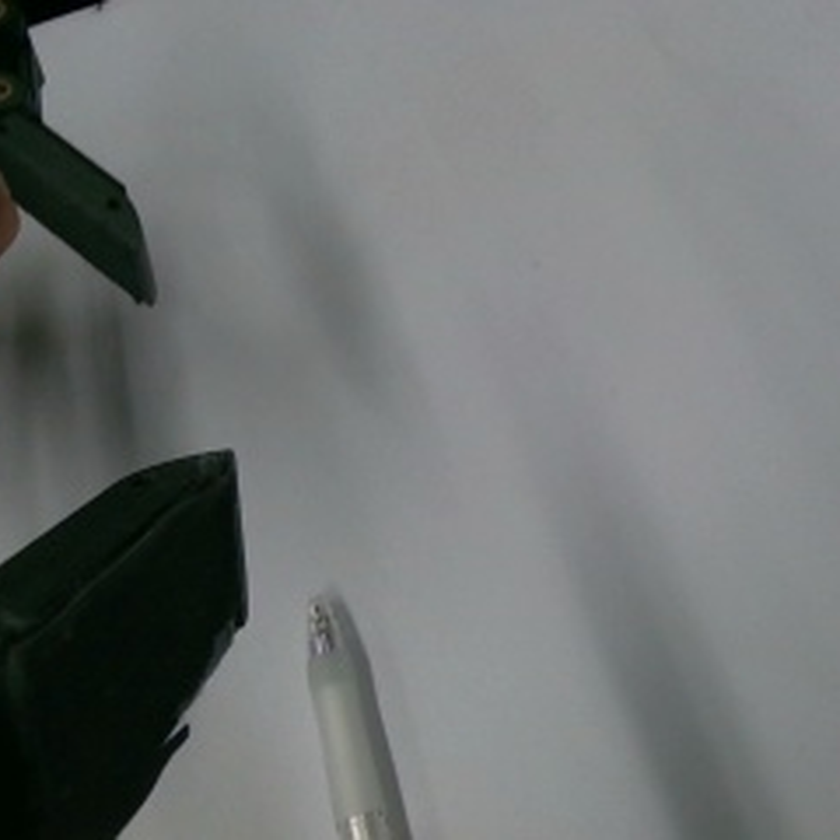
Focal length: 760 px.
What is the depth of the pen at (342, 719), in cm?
19.3
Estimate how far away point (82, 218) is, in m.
0.162
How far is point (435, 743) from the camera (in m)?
0.187
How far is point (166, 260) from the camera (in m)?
0.266
